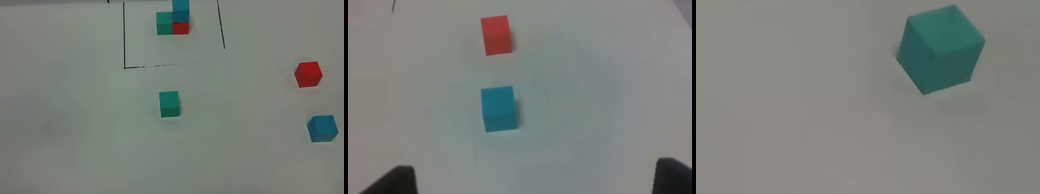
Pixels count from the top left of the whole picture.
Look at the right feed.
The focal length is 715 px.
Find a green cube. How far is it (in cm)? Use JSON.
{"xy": [941, 50], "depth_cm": 48.1}
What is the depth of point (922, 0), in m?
0.57
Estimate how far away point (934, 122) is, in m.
0.49
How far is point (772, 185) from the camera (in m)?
0.45
